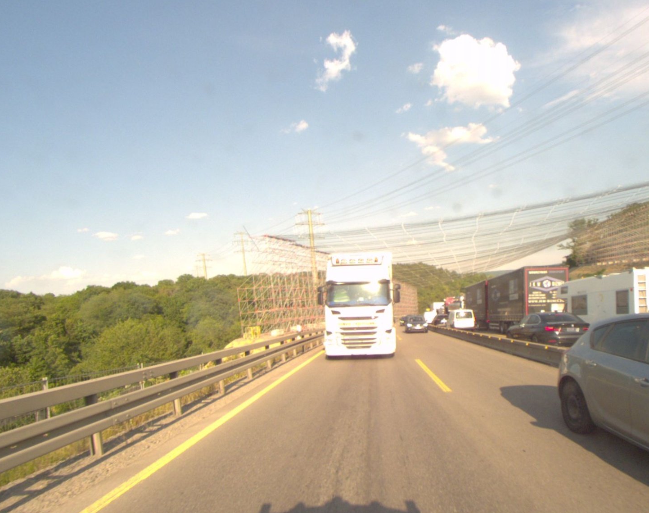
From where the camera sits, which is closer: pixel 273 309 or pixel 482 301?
pixel 482 301

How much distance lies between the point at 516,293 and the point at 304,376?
17083mm

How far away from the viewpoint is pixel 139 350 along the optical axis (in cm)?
5961

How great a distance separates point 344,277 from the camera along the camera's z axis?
45.7 feet

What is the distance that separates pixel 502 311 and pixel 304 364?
1743cm

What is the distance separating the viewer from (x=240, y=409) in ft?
24.5

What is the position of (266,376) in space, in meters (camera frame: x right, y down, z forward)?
(-1.63, 3.43, 11.66)

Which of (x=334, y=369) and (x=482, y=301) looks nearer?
(x=334, y=369)

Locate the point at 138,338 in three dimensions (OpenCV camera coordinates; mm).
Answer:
(-24419, 11106, 56727)

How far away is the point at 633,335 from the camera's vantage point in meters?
4.06

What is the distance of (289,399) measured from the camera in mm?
8066

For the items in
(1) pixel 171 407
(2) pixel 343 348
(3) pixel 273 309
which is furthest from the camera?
(3) pixel 273 309

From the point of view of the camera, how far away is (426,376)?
1013cm

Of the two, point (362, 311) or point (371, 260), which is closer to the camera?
point (362, 311)

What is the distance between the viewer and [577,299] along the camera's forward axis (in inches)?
636

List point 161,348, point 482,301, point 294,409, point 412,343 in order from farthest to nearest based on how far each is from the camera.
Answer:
point 161,348
point 482,301
point 412,343
point 294,409

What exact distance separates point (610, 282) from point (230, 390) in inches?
527

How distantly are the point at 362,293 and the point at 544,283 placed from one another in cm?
1256

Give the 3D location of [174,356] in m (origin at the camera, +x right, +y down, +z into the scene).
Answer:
(-20.11, 13.77, 57.07)

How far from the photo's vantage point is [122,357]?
53.7 metres

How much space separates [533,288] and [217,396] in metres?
19.5

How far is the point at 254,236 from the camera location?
6844 cm

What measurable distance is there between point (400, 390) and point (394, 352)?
880 cm
